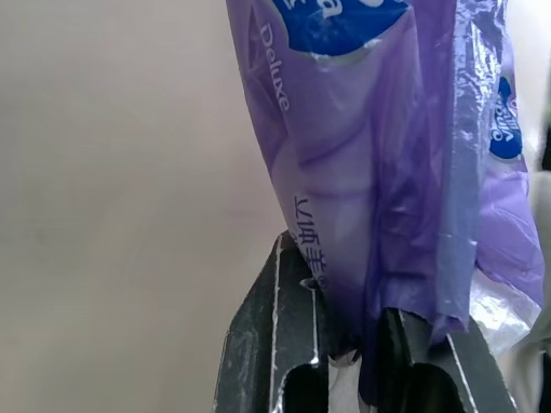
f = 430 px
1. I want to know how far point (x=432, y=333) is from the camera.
About 6.4 centimetres from the camera.
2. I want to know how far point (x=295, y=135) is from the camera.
About 6.4 centimetres from the camera.
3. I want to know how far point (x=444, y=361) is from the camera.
About 6.1 centimetres from the camera.
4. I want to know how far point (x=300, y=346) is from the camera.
About 6.2 centimetres from the camera.
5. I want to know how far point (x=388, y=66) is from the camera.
About 6.2 centimetres from the camera.
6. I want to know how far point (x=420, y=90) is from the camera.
About 6.4 centimetres from the camera.
